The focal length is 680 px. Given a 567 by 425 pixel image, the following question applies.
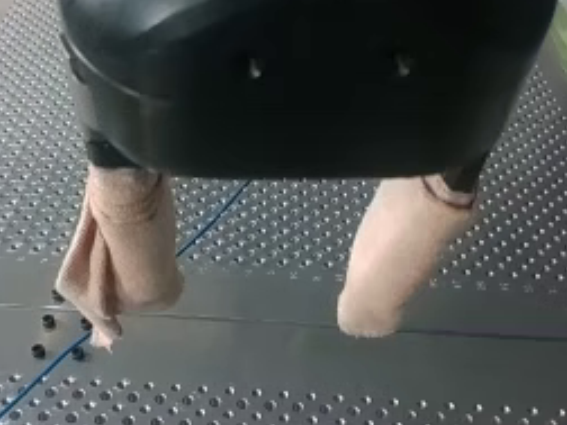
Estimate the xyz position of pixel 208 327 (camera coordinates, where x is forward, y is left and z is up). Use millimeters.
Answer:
(540, 60, -92)

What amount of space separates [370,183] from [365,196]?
0.026 meters

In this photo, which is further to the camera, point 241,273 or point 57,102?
point 57,102

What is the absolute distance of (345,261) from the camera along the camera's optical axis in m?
0.611

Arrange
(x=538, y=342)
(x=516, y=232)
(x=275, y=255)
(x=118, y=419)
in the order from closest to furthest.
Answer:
(x=118, y=419) < (x=538, y=342) < (x=275, y=255) < (x=516, y=232)

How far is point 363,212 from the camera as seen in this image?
66.7 centimetres

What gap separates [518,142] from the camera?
78.4 cm

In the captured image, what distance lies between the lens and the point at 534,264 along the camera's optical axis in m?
0.628

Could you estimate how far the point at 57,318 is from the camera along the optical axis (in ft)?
1.751

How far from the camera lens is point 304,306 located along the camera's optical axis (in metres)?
0.566

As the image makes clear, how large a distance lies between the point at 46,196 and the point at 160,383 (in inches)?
9.98

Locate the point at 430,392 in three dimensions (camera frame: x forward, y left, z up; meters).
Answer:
(0.510, -0.108, -0.133)

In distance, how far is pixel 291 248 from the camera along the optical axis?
2.035 ft

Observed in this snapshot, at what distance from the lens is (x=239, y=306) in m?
0.560

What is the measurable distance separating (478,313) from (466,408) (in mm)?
97

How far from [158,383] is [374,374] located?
6.40 inches

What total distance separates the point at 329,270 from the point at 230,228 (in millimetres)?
103

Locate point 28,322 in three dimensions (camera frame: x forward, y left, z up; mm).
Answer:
(529, 204, -88)

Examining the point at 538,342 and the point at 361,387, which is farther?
the point at 538,342

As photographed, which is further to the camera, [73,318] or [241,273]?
[241,273]

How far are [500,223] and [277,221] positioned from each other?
21.2 cm

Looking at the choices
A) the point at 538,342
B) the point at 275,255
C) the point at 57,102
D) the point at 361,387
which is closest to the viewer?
the point at 361,387

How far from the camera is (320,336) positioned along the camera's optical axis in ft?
1.782
